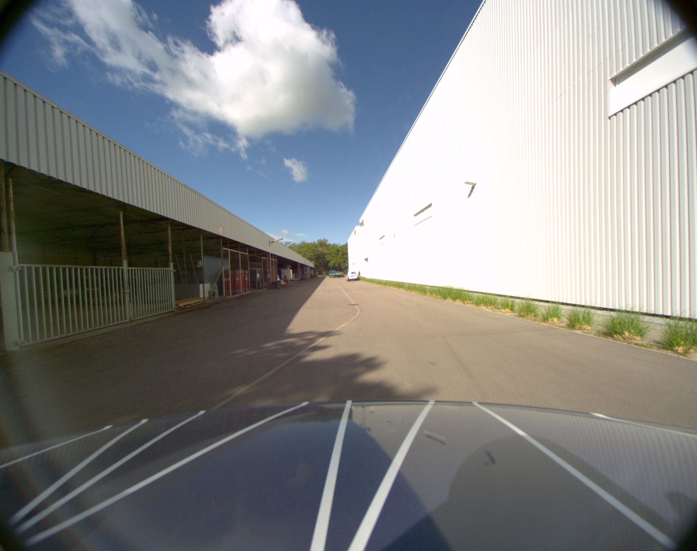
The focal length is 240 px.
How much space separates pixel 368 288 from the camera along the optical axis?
24130 mm

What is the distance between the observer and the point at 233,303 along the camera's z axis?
14153 mm

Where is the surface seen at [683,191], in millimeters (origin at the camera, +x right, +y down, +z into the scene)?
(7478, -1949, 5481)

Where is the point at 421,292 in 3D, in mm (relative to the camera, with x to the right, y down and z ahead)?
(4346, 864, 14790)

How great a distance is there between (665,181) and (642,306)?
120 inches

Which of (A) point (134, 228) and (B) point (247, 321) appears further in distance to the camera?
(A) point (134, 228)

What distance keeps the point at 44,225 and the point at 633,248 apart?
25556 millimetres

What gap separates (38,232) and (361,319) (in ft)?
64.8

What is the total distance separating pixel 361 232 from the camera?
60.5 meters

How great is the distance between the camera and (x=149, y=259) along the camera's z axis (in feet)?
92.5

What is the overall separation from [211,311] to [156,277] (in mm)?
2735

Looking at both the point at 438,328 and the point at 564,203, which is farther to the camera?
the point at 564,203

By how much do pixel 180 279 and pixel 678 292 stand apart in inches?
813

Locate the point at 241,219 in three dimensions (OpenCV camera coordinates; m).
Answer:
(-7.88, -4.22, 17.74)

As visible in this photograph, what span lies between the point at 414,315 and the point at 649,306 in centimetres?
603

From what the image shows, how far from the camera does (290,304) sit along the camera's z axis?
1365cm

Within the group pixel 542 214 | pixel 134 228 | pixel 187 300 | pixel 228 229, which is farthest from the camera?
pixel 134 228

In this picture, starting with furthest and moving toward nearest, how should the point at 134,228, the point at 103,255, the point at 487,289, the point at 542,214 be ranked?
1. the point at 103,255
2. the point at 134,228
3. the point at 487,289
4. the point at 542,214

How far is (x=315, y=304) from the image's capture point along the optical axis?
44.1ft

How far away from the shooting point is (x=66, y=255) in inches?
761

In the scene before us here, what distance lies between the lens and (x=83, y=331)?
21.3 feet

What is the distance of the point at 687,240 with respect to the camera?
546 centimetres

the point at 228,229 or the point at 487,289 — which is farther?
the point at 228,229
